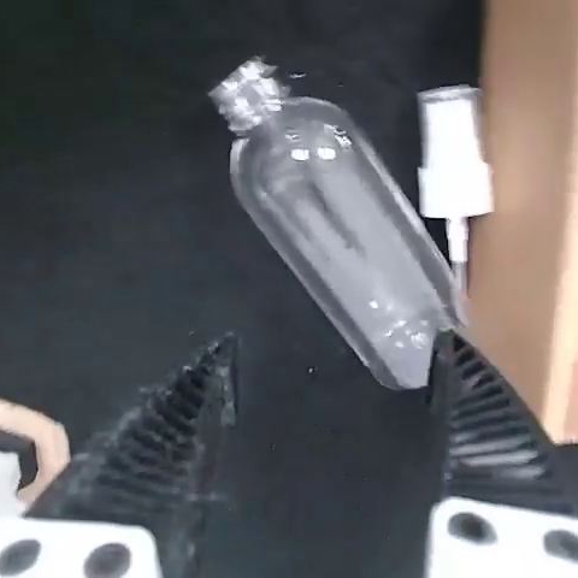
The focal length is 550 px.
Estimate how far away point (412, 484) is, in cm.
23.3
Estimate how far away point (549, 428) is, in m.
0.167
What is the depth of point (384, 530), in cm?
23.6
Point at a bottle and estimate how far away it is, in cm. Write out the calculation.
Location: (313, 186)
Edges: (285, 261), (393, 180)
Apparent size = √((393 - 285)² + (261 - 180)²) = 135 px
Physical size ≈ 4.8 cm
Distance from the camera = focal length · physical size / apparent size = 550 · 4.8 / 135 = 19.6 cm
